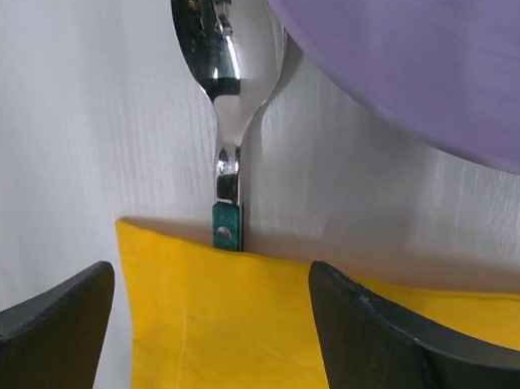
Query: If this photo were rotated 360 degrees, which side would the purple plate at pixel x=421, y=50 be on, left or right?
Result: right
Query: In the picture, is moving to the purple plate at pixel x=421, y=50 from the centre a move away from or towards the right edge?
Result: towards
